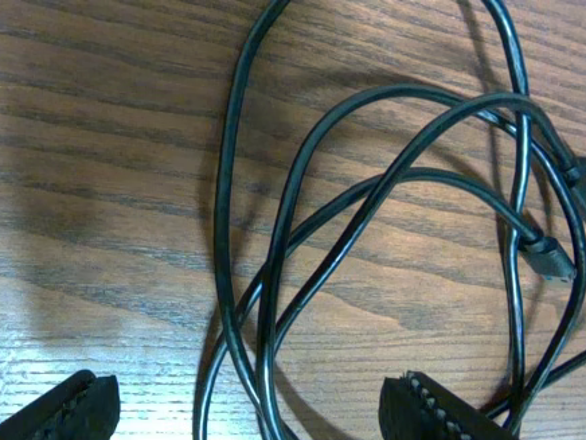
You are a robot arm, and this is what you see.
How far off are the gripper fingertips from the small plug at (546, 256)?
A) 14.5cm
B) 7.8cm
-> A)
